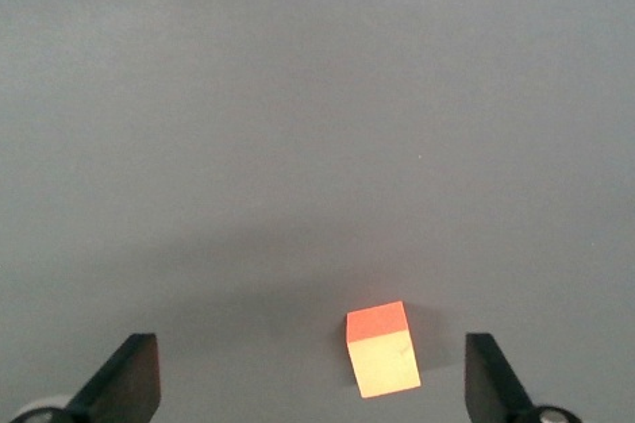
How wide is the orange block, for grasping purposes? 2.4 inches.
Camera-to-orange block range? 20.0 inches.
